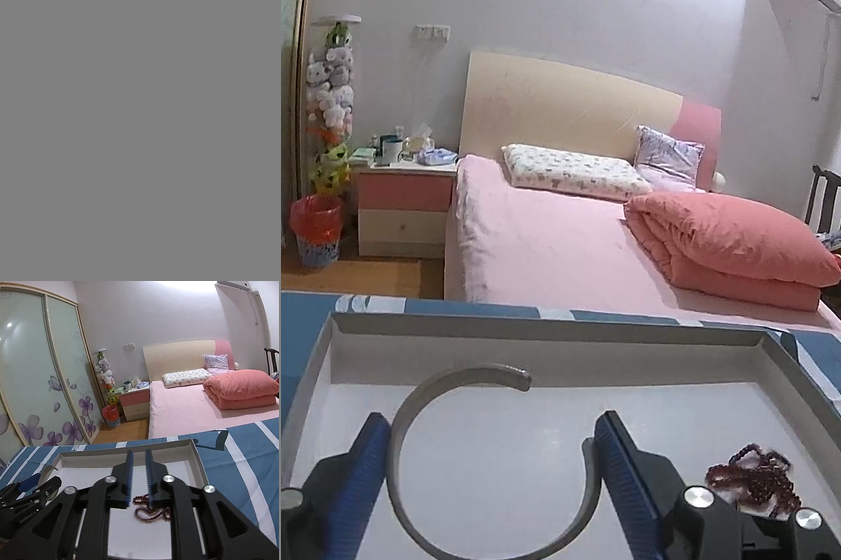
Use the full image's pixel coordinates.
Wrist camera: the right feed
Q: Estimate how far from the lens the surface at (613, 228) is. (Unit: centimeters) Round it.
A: Roughly 150 cm.
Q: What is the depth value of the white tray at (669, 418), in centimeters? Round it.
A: That's 24 cm.
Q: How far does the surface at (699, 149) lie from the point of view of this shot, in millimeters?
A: Estimated at 2186 mm.
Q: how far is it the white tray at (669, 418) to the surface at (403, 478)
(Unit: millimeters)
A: They're about 165 mm apart.
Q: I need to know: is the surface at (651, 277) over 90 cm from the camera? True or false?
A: True
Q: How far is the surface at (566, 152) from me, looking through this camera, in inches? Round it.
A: Roughly 78 in from the viewpoint.
